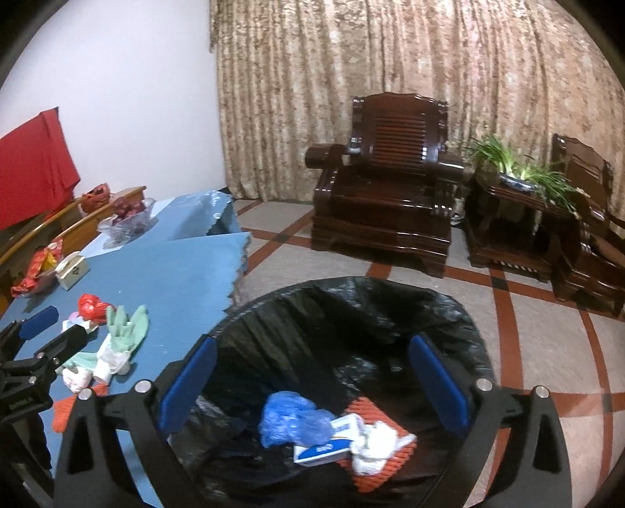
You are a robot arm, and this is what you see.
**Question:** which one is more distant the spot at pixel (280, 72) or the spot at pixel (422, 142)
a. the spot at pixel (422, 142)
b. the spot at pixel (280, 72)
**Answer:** b

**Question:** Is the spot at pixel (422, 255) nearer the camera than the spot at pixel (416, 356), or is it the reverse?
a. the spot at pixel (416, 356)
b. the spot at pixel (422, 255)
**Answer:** a

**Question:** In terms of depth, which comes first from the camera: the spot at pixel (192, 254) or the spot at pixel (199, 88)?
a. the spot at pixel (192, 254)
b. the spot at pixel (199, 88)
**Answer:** a

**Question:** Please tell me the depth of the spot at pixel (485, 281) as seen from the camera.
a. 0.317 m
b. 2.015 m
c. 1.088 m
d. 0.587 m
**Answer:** c

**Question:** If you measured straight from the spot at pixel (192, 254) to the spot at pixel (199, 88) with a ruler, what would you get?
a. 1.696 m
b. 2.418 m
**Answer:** b

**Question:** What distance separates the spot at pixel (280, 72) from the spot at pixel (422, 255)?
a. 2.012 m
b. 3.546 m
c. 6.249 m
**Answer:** a

